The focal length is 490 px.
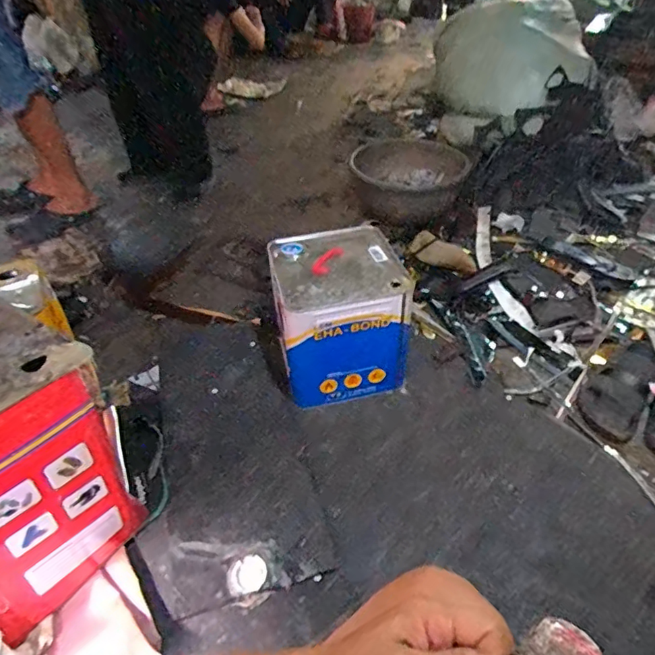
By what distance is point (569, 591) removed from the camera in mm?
724

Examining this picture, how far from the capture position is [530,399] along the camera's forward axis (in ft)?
3.201

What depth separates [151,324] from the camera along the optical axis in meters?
1.226

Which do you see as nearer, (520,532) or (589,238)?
(520,532)

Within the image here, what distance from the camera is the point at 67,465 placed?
1.965ft

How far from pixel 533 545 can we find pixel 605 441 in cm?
26.7

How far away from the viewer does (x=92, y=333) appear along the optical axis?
3.948 ft

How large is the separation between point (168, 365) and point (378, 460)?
50.6cm

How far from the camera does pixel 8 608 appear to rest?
24.24 inches

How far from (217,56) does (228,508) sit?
2.052 m

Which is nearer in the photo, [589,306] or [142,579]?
[142,579]

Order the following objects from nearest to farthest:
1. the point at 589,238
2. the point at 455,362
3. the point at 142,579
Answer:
the point at 142,579 → the point at 455,362 → the point at 589,238

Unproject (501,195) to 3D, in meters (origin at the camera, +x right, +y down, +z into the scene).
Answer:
(0.556, -0.423, 1.538)

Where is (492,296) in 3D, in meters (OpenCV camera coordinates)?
(0.412, -0.079, 1.208)

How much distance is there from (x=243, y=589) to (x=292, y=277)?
19.66 inches

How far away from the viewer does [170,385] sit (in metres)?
1.054

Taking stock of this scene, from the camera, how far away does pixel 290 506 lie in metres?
0.837

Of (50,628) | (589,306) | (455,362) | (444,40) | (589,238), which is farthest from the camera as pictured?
(444,40)

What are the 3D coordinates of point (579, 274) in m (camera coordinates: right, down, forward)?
(0.666, -0.141, 1.272)

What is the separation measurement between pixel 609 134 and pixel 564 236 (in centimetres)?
59.6

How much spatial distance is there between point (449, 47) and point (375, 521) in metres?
1.705

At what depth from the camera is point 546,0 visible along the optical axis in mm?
1670

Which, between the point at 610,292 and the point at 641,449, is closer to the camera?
the point at 641,449
